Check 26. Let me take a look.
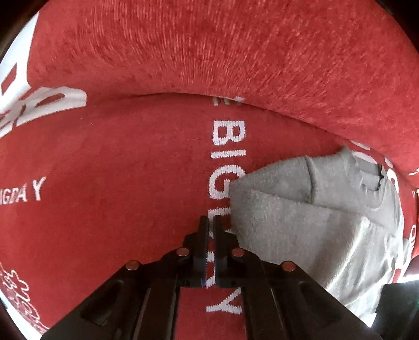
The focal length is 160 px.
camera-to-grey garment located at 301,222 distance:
147 millimetres.
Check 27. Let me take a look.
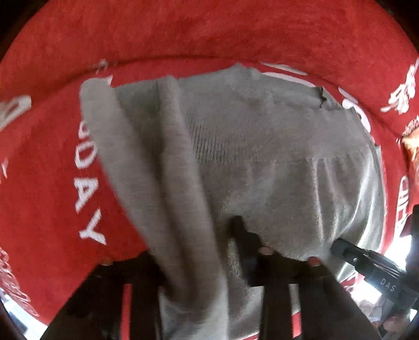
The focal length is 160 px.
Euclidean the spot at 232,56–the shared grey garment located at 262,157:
153 millimetres.
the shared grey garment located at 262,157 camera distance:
132 millimetres.
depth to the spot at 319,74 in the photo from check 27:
201 millimetres.
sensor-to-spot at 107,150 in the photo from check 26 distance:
151 millimetres.
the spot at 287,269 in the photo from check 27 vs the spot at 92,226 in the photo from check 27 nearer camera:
The spot at 287,269 in the photo from check 27.
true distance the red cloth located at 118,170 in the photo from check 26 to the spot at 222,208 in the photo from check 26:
115 millimetres.
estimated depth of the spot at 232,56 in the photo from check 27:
172 millimetres.
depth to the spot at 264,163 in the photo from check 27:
130 millimetres.
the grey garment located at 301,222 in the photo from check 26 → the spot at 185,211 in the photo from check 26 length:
121 millimetres.
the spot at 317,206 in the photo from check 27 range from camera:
125 millimetres.
